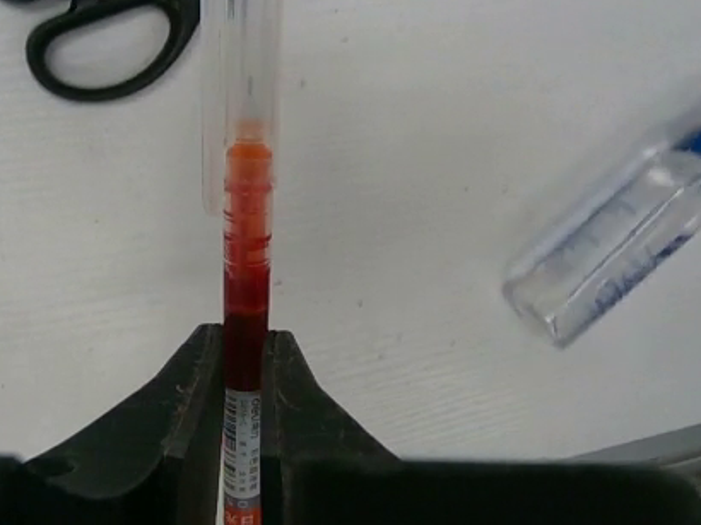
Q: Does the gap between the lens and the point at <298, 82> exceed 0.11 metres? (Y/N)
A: Y.
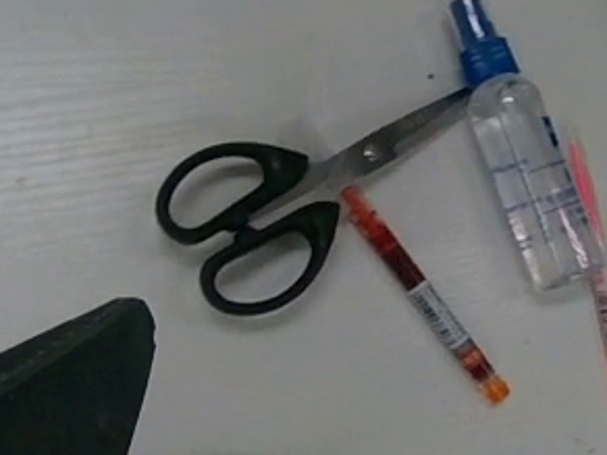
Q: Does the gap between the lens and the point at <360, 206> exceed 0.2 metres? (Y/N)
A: Y.
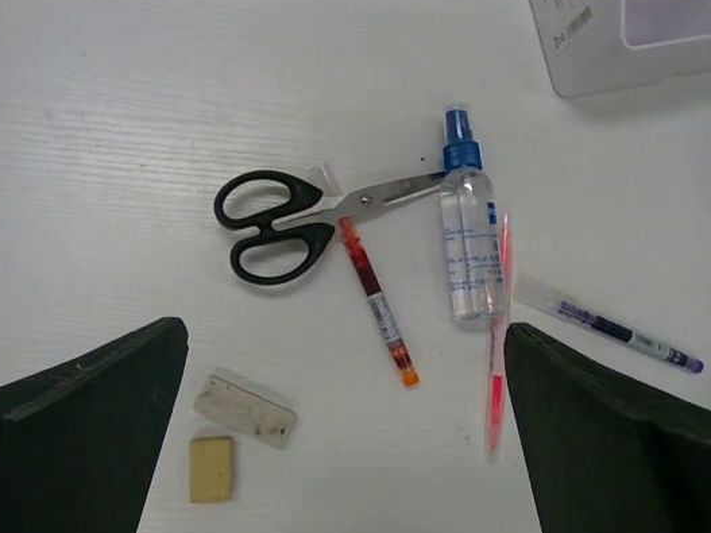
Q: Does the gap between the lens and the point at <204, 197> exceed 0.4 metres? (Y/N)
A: N.
